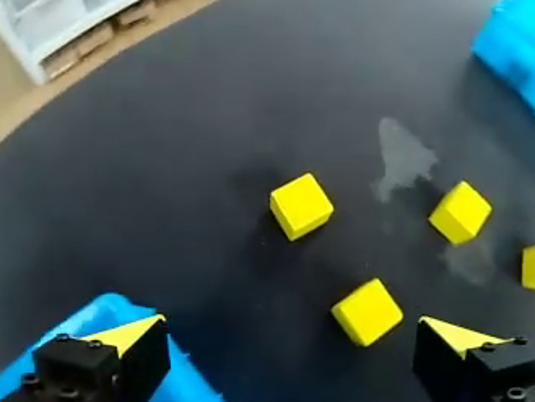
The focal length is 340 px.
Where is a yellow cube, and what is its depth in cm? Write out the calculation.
Pixel: (366, 313)
Edges: (345, 330), (390, 297)
Span in pixels = √((390 − 345)² + (330 − 297)²) = 56 px
True span ≈ 3.4 cm
Depth = focal length × true span ÷ span in pixels = 340 × 3.4 ÷ 56 = 20.6 cm
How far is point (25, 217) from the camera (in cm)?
22.6
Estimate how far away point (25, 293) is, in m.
0.205
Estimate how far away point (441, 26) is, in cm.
34.1
